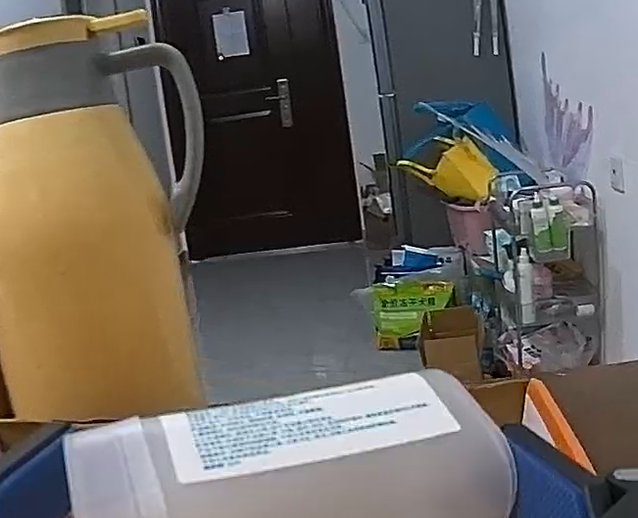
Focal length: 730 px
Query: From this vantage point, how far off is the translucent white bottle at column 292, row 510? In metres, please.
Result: Roughly 0.106 metres
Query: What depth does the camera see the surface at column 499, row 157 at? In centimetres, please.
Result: Roughly 241.8 centimetres
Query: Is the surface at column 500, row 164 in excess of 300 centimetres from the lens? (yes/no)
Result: No
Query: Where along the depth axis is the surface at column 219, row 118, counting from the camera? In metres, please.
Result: Roughly 4.674 metres
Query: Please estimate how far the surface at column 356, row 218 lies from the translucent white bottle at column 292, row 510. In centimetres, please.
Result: Roughly 462.1 centimetres
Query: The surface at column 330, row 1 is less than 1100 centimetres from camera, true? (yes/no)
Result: Yes
